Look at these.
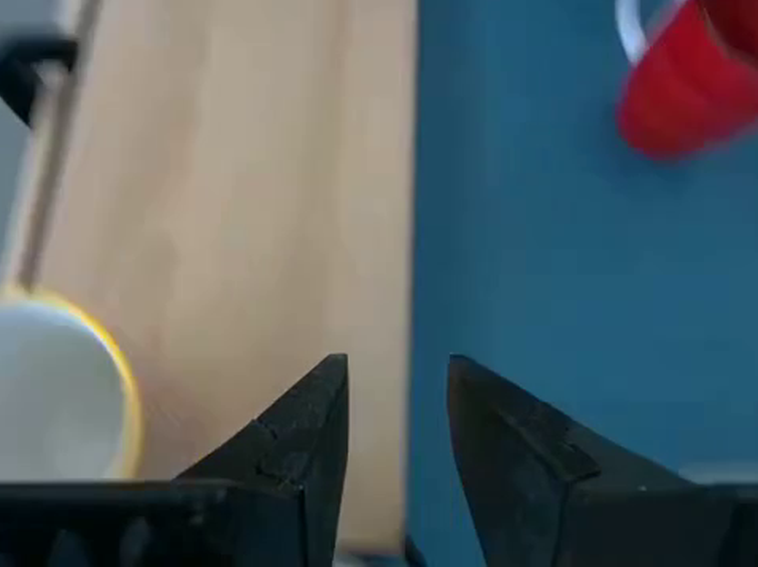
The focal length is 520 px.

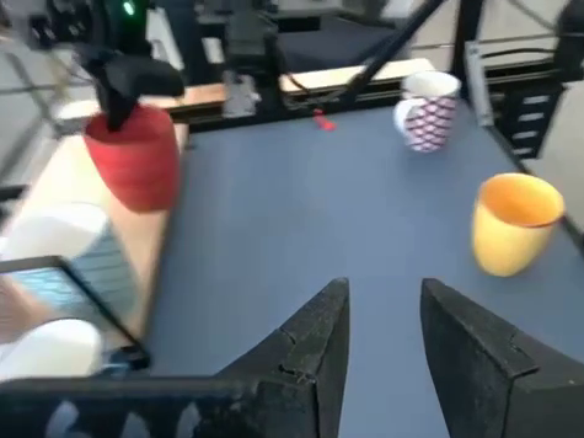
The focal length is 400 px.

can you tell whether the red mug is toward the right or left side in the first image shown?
Right.
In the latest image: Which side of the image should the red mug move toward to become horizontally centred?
Right.
